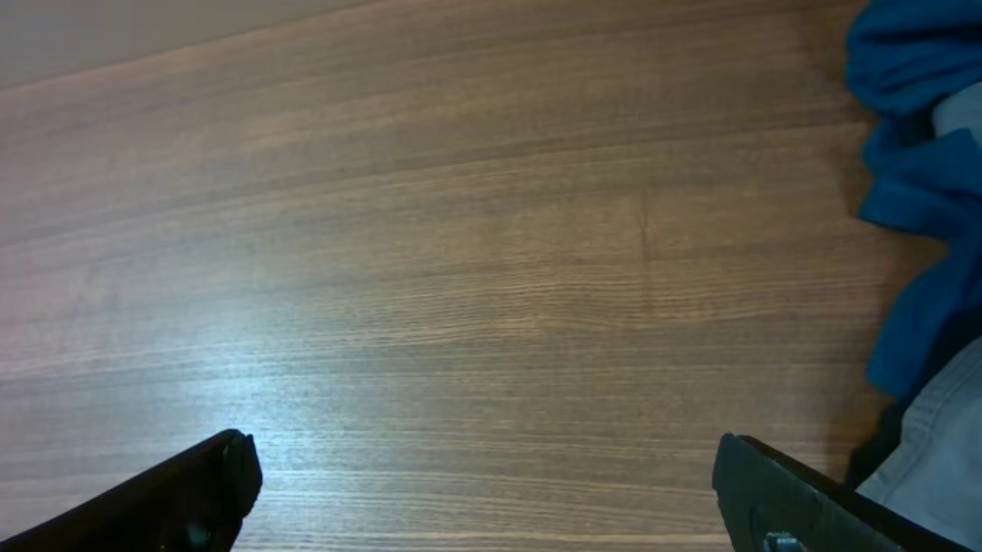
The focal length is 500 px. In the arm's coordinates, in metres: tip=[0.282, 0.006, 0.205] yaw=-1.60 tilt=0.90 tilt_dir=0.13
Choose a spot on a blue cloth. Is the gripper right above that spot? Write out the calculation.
Blue cloth: pixel (915, 37)
Going straight down, the gripper lands at: (558, 497)
Offset right in the picture ~ 0.246 m
Offset up in the picture ~ 0.271 m
Picture right, in the arm's axes = (cos(yaw), sin(yaw)) = (cos(-1.60), sin(-1.60)) = (-0.029, -1.000)
Picture up, in the arm's axes = (-sin(yaw), cos(yaw)) = (1.000, -0.029)
Move = offset right * picture right + offset up * picture up = 0.246 * (-0.029, -1.000) + 0.271 * (1.000, -0.029) = (0.264, -0.254) m
Target = tip + move = (0.282, 0.006) + (0.264, -0.254) = (0.546, -0.248) m
Length of the move = sqrt(0.264**2 + (-0.254)**2) = 0.366 m
Lined up (within 0.02 m)? 0.366 >= 0.02, so no
